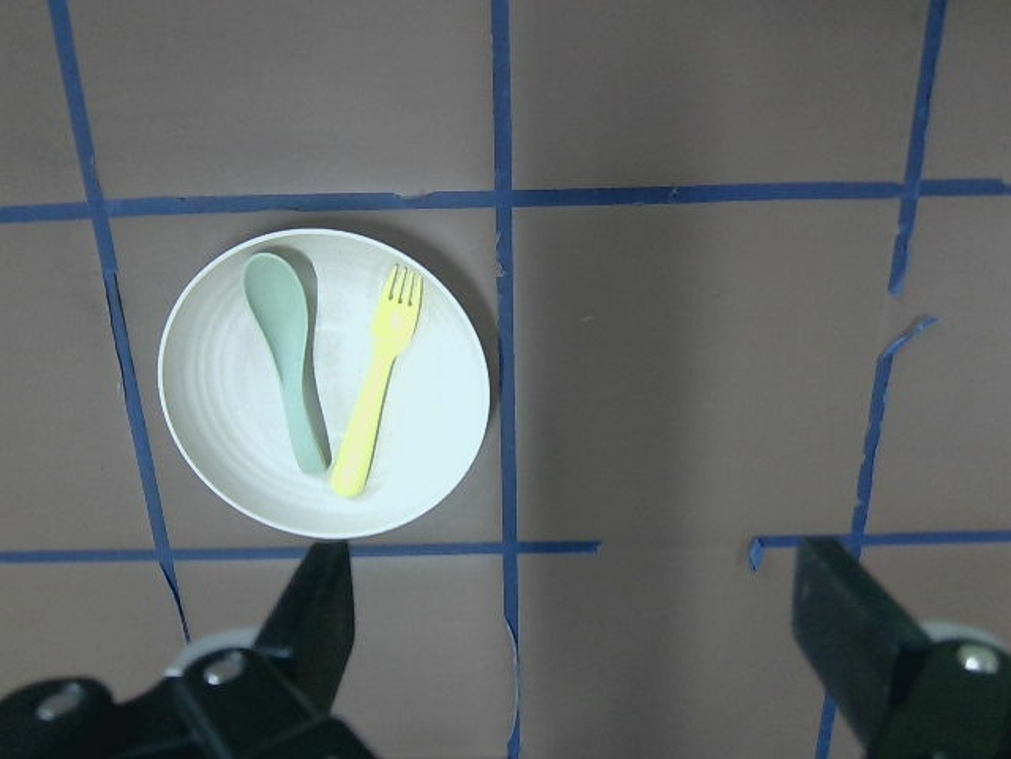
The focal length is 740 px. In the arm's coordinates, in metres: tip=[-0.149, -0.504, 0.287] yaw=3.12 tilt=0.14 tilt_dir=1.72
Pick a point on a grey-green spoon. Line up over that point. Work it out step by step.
Grey-green spoon: pixel (275, 296)
Spot straight below the gripper: (536, 270)
Gap right in the picture ≈ -0.158 m
Gap up in the picture ≈ -0.012 m
Picture right, in the arm's axes = (cos(yaw), sin(yaw)) = (cos(3.12), sin(3.12)) = (-1.000, 0.022)
Picture up, in the arm's axes = (-sin(yaw), cos(yaw)) = (-0.022, -1.000)
Move = gap right × picture right + gap up × picture up = -0.158 × (-1.000, 0.022) + (-0.012) × (-0.022, -1.000) = (0.158, 0.009) m
Target = tip + move = (-0.149, -0.504) + (0.158, 0.009) = (0.009, -0.495) m
Length of the move = √(0.158² + 0.009²) = 0.158 m
Lined up to begin with (within 0.02 m)? 0.158 ≥ 0.02, so no
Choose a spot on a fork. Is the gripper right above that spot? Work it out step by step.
Fork: pixel (395, 323)
Spot straight below the gripper: (536, 270)
Gap right in the picture ≈ -0.085 m
Gap up in the picture ≈ -0.029 m
Picture right, in the arm's axes = (cos(yaw), sin(yaw)) = (cos(3.12), sin(3.12)) = (-1.000, 0.022)
Picture up, in the arm's axes = (-sin(yaw), cos(yaw)) = (-0.022, -1.000)
Move = gap right × picture right + gap up × picture up = -0.085 × (-1.000, 0.022) + (-0.029) × (-0.022, -1.000) = (0.086, 0.027) m
Target = tip + move = (-0.149, -0.504) + (0.086, 0.027) = (-0.063, -0.477) m
Length of the move = √(0.086² + 0.027²) = 0.090 m
Lined up (within 0.02 m)? 0.090 ≥ 0.02, so no
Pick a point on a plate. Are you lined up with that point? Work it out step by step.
Plate: pixel (218, 388)
Spot straight below the gripper: (536, 270)
Gap right in the picture ≈ -0.202 m
Gap up in the picture ≈ -0.070 m
Picture right, in the arm's axes = (cos(yaw), sin(yaw)) = (cos(3.12), sin(3.12)) = (-1.000, 0.022)
Picture up, in the arm's axes = (-sin(yaw), cos(yaw)) = (-0.022, -1.000)
Move = gap right × picture right + gap up × picture up = -0.202 × (-1.000, 0.022) + (-0.070) × (-0.022, -1.000) = (0.204, 0.066) m
Target = tip + move = (-0.149, -0.504) + (0.204, 0.066) = (0.055, -0.438) m
Length of the move = √(0.204² + 0.066²) = 0.214 m
Lined up (within 0.02 m)? 0.214 ≥ 0.02, so no
